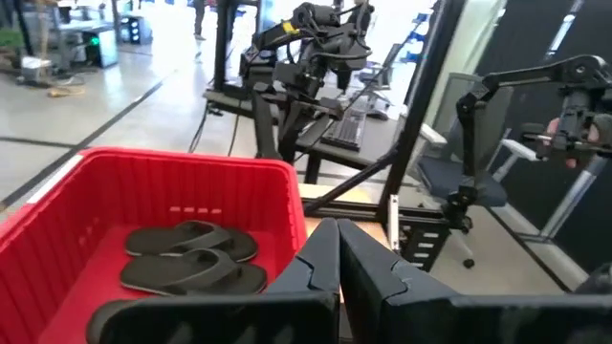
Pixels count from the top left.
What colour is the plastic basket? Red
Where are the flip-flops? The flip-flops are in the basket.
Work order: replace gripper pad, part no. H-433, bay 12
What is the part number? The part number is H-433.
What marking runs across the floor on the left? A dark straight line runs across the pale floor.
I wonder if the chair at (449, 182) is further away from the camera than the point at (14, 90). no
